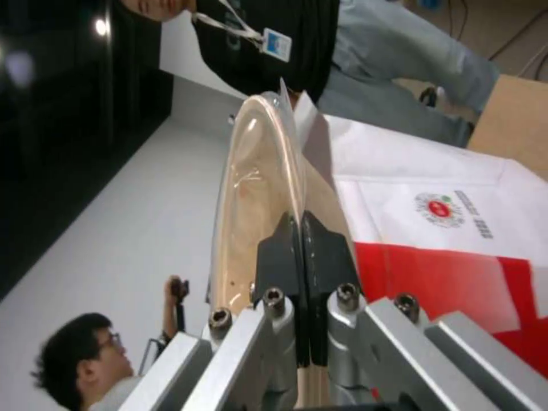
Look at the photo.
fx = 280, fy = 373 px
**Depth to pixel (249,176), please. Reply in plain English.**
The camera is 0.195 m from pixel (249,176).

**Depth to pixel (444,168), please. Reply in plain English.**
The camera is 0.255 m from pixel (444,168).

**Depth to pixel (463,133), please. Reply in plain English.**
The camera is 1.241 m from pixel (463,133).

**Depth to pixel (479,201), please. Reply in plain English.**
The camera is 0.222 m from pixel (479,201).

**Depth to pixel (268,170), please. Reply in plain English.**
The camera is 0.185 m from pixel (268,170).

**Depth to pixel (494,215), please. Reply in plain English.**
The camera is 0.212 m from pixel (494,215).

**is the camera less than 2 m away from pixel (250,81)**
Yep.

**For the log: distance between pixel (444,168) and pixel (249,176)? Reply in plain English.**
My estimate is 0.185 m.

